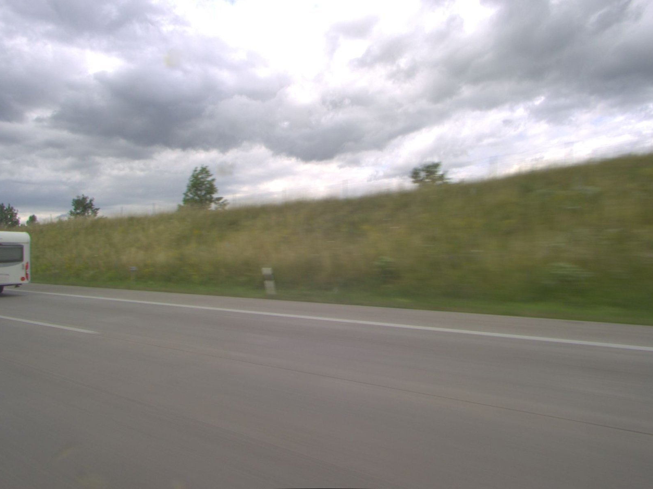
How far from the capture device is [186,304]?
12.6m

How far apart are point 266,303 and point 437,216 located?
1159cm

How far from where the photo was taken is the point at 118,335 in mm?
7608

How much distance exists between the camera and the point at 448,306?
1137cm

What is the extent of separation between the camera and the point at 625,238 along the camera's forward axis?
48.8 feet

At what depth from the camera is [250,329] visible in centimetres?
821

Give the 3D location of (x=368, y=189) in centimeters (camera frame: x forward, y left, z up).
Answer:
(2618, -274, 345)

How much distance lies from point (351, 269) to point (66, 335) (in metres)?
11.7

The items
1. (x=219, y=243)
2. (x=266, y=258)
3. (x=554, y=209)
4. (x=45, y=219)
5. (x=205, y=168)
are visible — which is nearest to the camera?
(x=554, y=209)

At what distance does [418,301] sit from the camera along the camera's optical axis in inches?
492

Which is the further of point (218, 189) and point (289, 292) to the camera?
point (218, 189)

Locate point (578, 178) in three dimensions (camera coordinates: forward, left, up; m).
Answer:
(20.47, -12.73, 3.20)

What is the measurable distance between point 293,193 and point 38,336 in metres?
22.7

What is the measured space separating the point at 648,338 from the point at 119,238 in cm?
3409

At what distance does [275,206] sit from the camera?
29812 millimetres

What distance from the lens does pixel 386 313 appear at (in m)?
10.5

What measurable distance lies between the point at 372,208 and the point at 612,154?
506 inches

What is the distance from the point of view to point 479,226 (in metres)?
18.1

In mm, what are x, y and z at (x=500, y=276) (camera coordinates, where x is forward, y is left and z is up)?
(14158, -6146, -1068)

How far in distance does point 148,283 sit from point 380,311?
516 inches

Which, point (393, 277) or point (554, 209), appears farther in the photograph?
point (554, 209)

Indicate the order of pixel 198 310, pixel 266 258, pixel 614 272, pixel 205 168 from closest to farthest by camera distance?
pixel 198 310 → pixel 614 272 → pixel 266 258 → pixel 205 168
